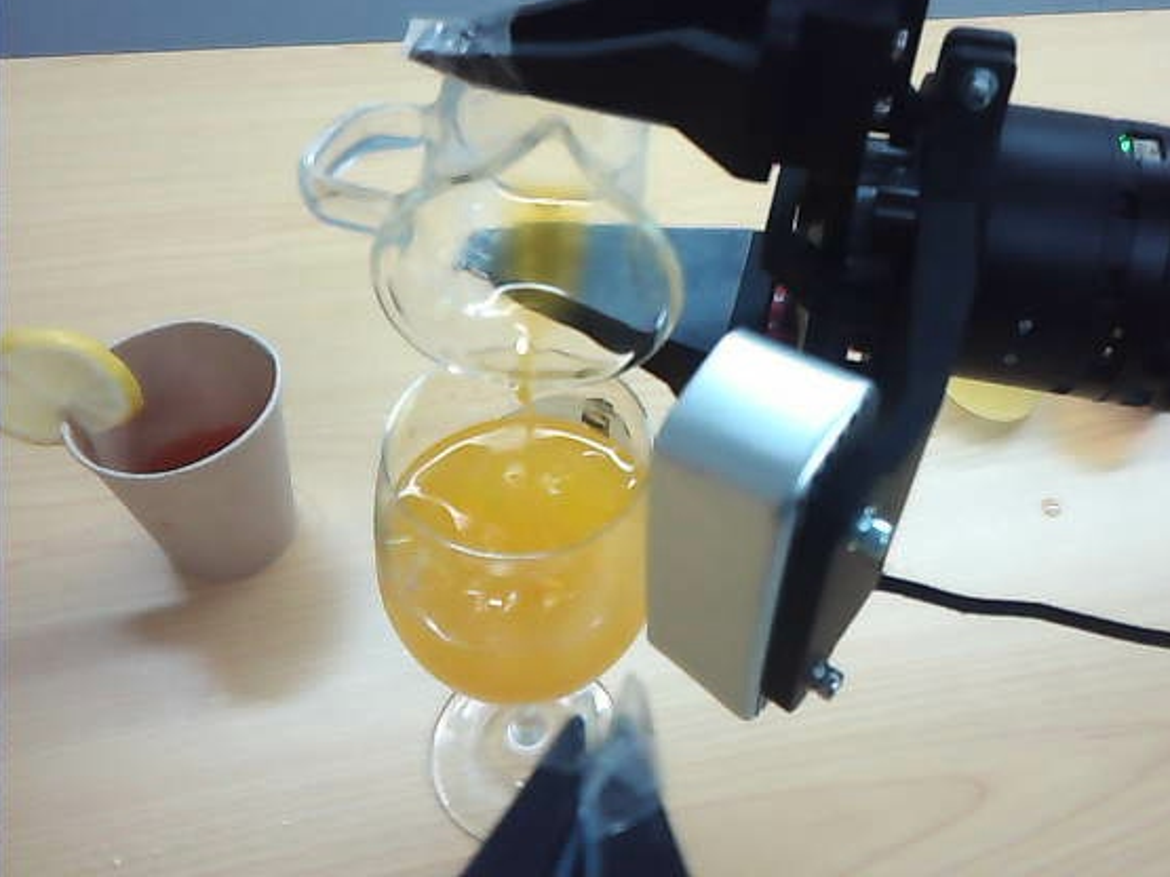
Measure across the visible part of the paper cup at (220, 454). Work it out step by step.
Real size ≈ 10.3 cm
Edge pixels: (119, 345), (292, 532)
Apparent size = √((292 − 119)² + (532 − 345)²) = 255 px
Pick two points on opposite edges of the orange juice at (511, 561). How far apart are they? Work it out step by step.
Real size ≈ 7.3 cm
Edge pixels: (511, 418), (511, 700)
Apparent size = 700 − 418 = 282 px
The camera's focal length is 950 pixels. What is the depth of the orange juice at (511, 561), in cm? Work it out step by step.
Depth = focal length × real size ÷ apparent size = 950 × 7.3 ÷ 282 = 24.6 cm
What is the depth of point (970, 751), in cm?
39.7
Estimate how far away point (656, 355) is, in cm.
22.0
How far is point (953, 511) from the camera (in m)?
0.48
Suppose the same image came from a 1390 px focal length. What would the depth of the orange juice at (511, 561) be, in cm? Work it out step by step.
Depth = focal length × real size ÷ apparent size = 1390 × 7.3 ÷ 282 = 36.0 cm
